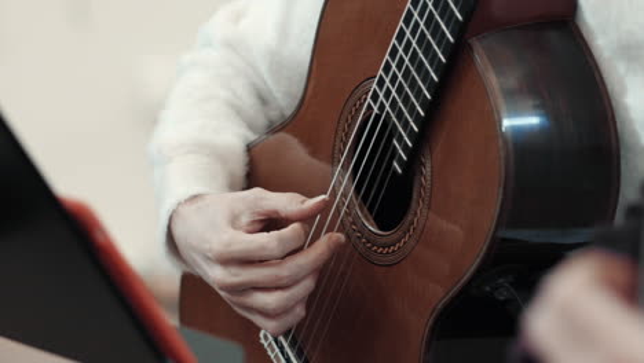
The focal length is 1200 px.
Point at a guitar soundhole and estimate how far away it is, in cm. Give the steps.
Pixel: (380, 176)
Edges: (372, 114), (387, 231)
Span in the image = √((387 − 372)² + (231 − 114)²) = 118 px
Physical span ≈ 8.2 cm
Depth = focal length × physical span ÷ span in the image = 1200 × 8.2 ÷ 118 = 83.4 cm
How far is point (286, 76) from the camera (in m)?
0.981
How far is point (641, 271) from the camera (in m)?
0.446
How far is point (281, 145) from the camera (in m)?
0.921
